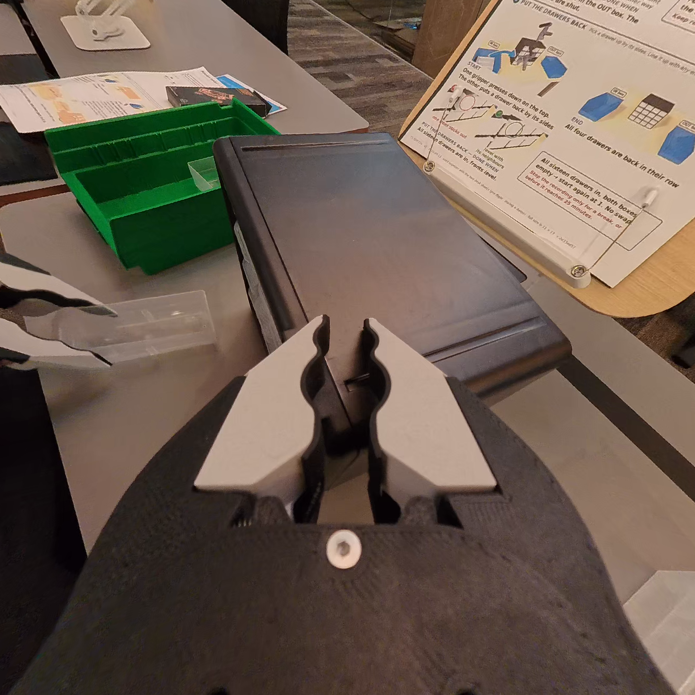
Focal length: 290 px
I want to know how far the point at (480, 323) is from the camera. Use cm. 16.9 cm.
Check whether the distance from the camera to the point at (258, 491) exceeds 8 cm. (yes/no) No.
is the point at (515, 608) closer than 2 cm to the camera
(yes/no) No.
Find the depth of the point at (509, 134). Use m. 0.309 m.
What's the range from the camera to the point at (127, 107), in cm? 55.7 cm.
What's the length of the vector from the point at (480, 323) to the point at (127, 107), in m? 0.771 m.
